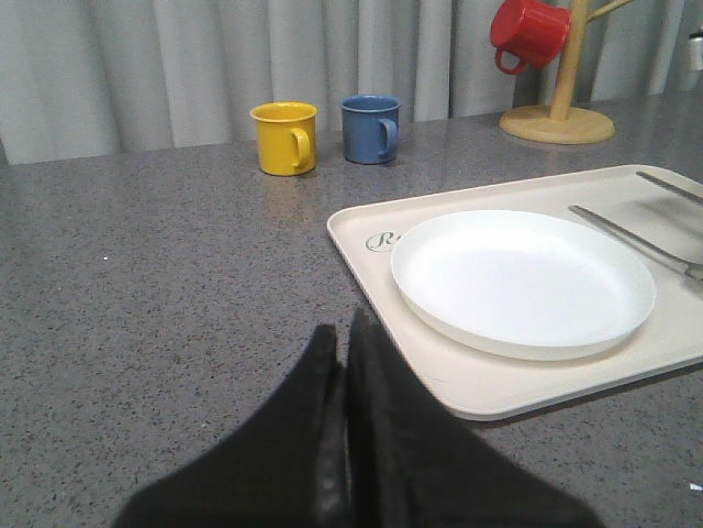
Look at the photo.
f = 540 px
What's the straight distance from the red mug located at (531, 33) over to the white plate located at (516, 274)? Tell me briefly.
Around 36.9 cm, point to point.
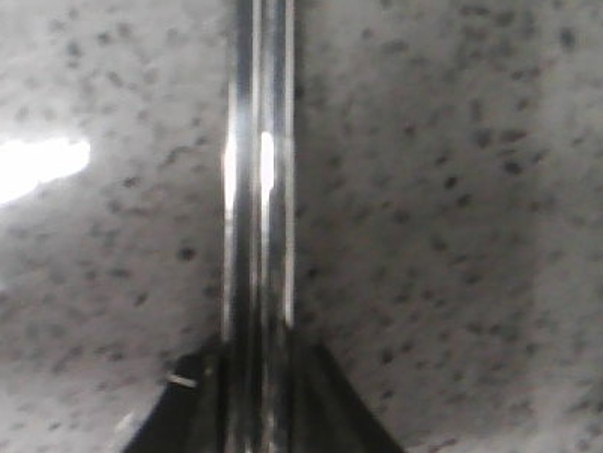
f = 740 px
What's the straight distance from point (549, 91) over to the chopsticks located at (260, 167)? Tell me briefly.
Around 4.6 cm, point to point.
